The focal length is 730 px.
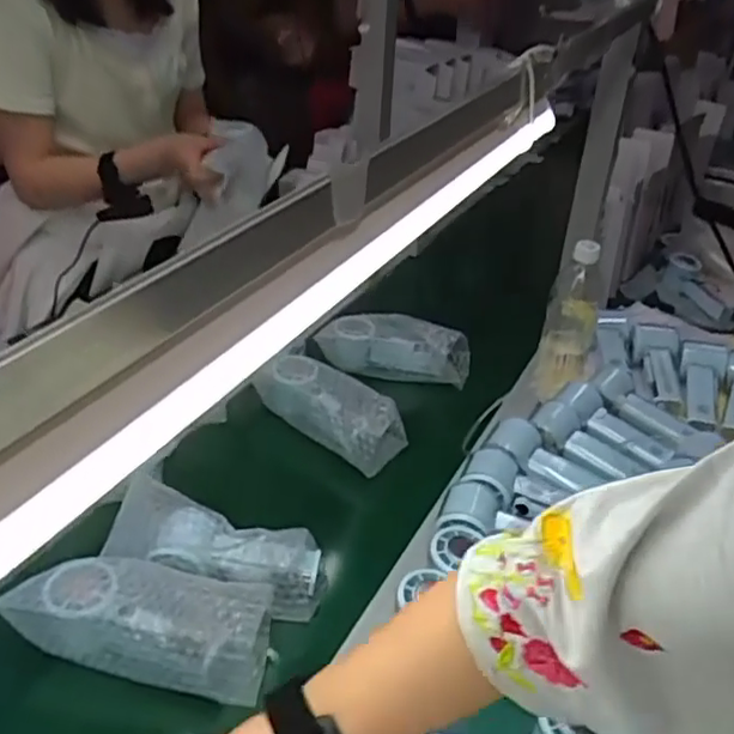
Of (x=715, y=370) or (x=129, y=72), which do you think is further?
(x=129, y=72)

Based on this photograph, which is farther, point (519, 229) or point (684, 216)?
point (684, 216)

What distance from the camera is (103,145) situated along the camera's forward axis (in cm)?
109.6

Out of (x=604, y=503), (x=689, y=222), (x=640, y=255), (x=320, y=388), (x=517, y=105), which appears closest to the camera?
(x=604, y=503)

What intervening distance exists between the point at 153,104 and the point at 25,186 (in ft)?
0.734

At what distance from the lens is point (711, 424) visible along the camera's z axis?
34.00 inches

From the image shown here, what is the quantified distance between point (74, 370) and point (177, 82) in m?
0.929

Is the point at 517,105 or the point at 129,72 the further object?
the point at 129,72

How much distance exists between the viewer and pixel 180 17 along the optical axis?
112.1cm

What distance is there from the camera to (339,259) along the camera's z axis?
13.35 inches

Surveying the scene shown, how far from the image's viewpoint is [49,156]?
1.062 metres

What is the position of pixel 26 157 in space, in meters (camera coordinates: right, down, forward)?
(-0.481, -0.297, 1.050)

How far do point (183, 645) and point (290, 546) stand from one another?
0.415ft

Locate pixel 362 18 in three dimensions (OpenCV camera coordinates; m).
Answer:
(-0.006, -0.481, 0.998)

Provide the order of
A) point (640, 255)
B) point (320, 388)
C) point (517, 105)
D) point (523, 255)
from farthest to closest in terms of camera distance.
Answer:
point (640, 255) > point (523, 255) > point (320, 388) > point (517, 105)

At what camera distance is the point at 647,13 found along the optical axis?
2.571ft

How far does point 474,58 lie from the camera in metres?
1.530

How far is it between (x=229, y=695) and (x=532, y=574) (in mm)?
349

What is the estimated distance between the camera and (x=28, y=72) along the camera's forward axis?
3.264 ft

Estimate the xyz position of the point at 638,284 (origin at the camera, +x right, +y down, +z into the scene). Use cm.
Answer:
(45.3, -13.8, 119.7)

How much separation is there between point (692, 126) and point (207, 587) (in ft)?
3.897

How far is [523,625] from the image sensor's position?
33.9 cm

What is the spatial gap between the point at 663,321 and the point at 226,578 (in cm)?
73.7
